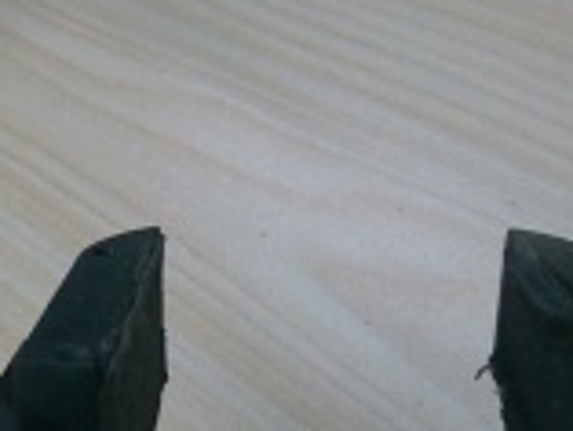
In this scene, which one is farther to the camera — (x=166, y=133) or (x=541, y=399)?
(x=166, y=133)

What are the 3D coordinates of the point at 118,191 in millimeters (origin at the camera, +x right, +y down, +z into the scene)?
(-44, -6, 206)

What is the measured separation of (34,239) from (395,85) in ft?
0.337

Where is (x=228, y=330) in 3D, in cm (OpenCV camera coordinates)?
(-1.3, 2.6, 17.8)

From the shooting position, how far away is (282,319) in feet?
0.584

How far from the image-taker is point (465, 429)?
159 millimetres

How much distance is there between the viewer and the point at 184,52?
232 millimetres

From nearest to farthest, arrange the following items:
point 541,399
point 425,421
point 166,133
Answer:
point 541,399 → point 425,421 → point 166,133

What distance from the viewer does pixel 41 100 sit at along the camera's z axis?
0.229 metres

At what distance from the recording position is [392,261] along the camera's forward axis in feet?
0.600

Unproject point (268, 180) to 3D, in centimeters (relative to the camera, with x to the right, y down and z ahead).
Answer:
(-0.5, -0.9, 20.1)

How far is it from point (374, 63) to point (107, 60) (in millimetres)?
79

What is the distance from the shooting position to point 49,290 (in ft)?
0.625

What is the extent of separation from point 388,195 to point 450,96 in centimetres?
3.5

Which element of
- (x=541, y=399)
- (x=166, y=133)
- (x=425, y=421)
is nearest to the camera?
(x=541, y=399)

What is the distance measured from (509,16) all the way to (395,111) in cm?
4.6

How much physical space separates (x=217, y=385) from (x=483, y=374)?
0.056 m

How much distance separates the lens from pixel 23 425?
71mm

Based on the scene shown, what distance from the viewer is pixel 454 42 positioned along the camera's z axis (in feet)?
0.723

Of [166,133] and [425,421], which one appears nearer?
[425,421]

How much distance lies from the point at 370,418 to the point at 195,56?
0.119 m

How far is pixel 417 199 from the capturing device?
19.2 cm
